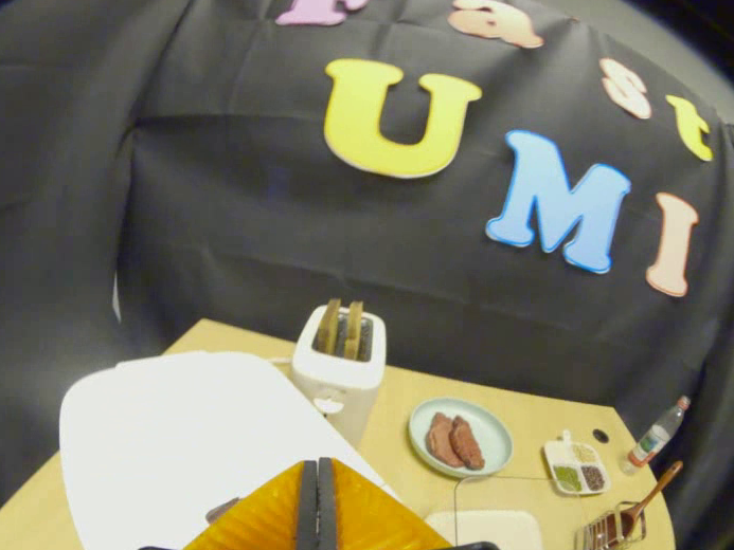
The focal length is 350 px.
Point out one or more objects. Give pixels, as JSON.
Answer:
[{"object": "small bottle", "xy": [656, 435]}, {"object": "wooden table", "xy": [24, 545]}]

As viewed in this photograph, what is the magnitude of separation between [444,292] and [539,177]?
1.304ft

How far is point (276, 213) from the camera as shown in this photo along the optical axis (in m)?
0.764

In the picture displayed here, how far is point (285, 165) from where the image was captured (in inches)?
28.97

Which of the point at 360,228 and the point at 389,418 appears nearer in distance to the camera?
the point at 389,418

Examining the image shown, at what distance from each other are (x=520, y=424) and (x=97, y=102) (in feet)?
4.353

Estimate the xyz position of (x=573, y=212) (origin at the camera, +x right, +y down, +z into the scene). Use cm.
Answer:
(50.4, -18.6, 70.0)

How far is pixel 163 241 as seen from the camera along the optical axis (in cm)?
77.7

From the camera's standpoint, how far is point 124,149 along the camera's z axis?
2.236ft

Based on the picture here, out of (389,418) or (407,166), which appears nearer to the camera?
(389,418)

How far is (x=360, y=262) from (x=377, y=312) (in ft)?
0.473

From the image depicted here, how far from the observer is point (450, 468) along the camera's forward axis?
463 millimetres

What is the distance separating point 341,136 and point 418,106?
8.01 inches

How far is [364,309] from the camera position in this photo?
816mm

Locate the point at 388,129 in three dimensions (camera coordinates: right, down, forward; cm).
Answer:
(6.0, -38.1, 71.6)

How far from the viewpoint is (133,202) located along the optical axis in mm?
741

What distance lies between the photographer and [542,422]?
25.92 inches
